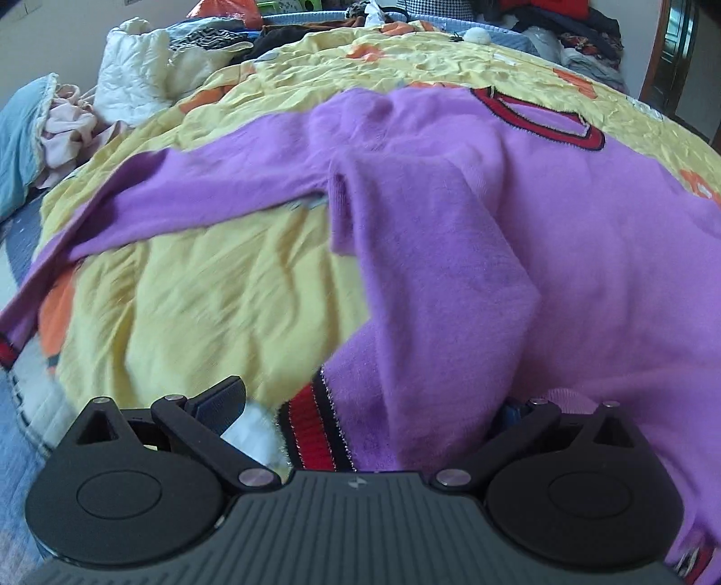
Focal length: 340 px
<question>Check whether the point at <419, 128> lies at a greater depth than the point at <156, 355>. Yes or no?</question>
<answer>yes</answer>
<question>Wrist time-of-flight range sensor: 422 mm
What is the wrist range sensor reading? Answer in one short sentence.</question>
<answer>The wrist range sensor reads 422 mm.</answer>
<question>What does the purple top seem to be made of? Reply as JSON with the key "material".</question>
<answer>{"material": "knitted fabric"}</answer>
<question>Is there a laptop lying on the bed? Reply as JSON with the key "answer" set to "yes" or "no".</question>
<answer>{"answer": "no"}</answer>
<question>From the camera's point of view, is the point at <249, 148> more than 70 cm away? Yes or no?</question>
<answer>no</answer>
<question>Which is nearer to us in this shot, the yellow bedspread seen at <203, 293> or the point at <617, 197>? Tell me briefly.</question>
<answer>The yellow bedspread seen at <203, 293>, it seems.</answer>
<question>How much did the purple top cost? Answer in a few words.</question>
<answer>Can't tell from the photo.</answer>
